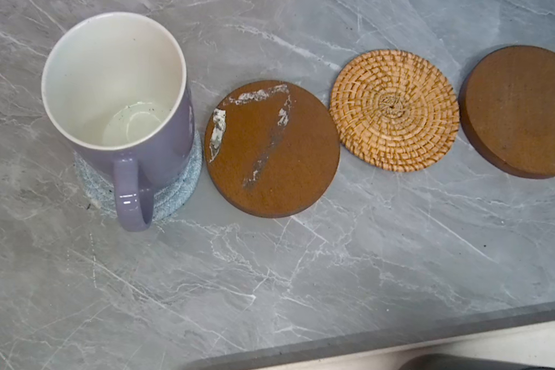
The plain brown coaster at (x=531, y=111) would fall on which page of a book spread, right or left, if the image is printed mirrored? left
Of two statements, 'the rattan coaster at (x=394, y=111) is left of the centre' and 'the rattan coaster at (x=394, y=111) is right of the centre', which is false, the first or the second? the first
